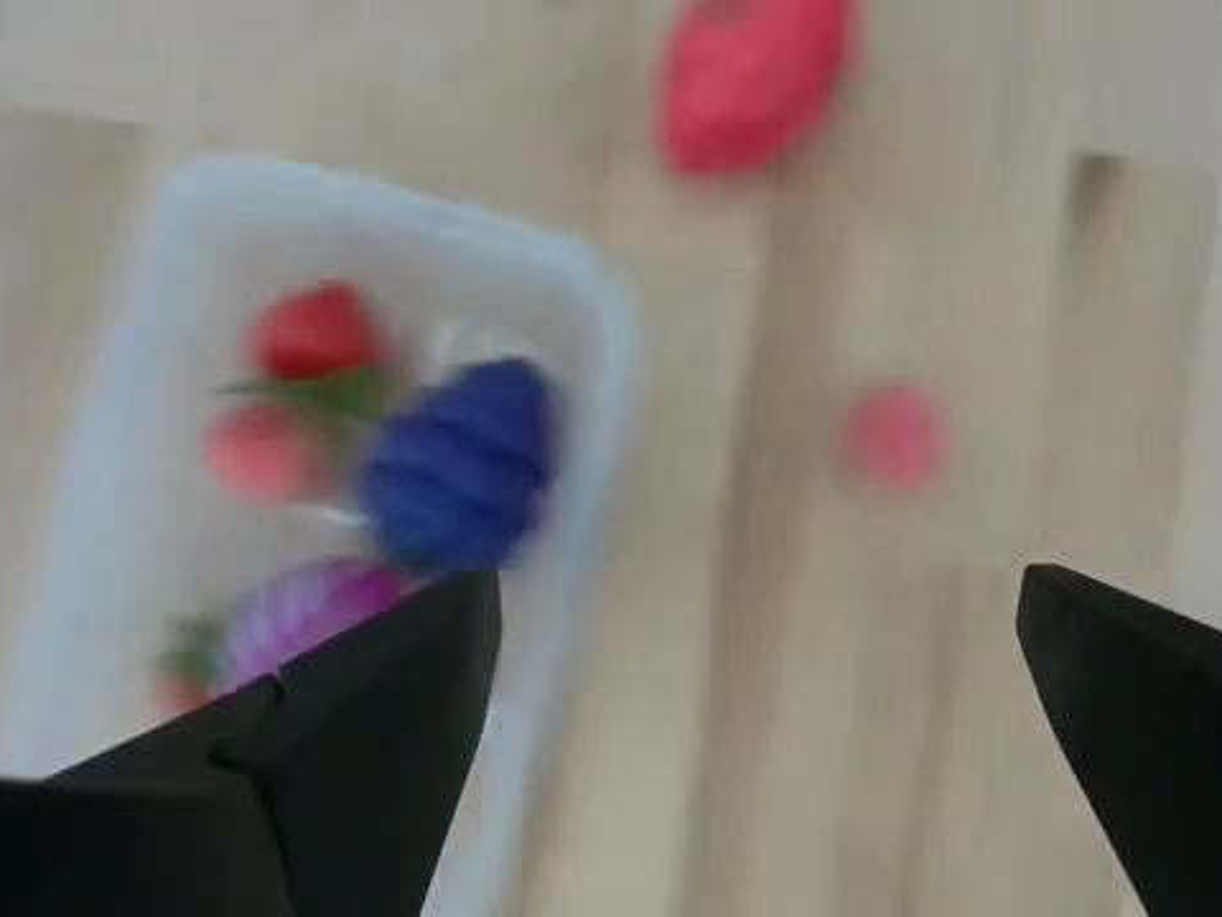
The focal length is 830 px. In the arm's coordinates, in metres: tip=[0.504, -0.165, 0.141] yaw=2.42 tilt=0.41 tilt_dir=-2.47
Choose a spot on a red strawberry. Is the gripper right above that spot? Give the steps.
Red strawberry: at (319, 332)
Where the gripper would land: (693, 555)
Offset right in the picture ≈ -0.102 m
Offset up in the picture ≈ 0.061 m
Picture right, in the arm's axes = (cos(yaw), sin(yaw)) = (cos(2.42), sin(2.42)) = (-0.751, 0.661)
Picture up, in the arm's axes = (-sin(yaw), cos(yaw)) = (-0.661, -0.751)
Move = offset right × picture right + offset up × picture up = -0.102 × (-0.751, 0.661) + 0.061 × (-0.661, -0.751) = (0.036, -0.113) m
New position = tip + move = (0.504, -0.165) + (0.036, -0.113) = (0.540, -0.278) m
Distance to move = √(0.036² + (-0.113)²) = 0.119 m
Lined up (within 0.02 m)? 0.119 ≥ 0.02, so no
